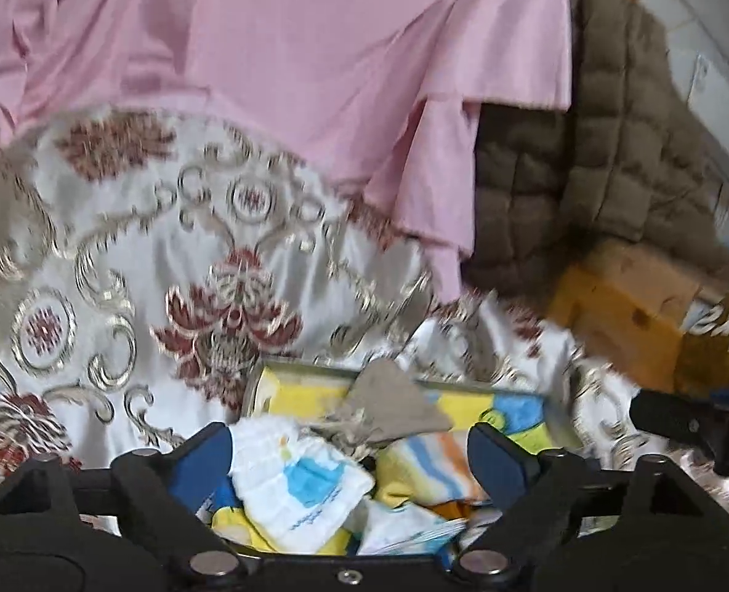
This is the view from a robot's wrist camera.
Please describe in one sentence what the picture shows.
A black gripper with blue pads is positioned before a shallow container of assorted cloths and a white diaper-like item, with ornate floral fabric, a draped pink cloth and a brown quilted material behind it.
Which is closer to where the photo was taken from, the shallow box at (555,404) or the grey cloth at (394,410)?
the grey cloth
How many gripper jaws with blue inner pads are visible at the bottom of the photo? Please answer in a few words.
Two gripper jaws
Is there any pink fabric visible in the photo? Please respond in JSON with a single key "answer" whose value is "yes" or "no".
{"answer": "yes"}
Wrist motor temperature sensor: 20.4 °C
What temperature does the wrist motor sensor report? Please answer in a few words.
20.4 °C
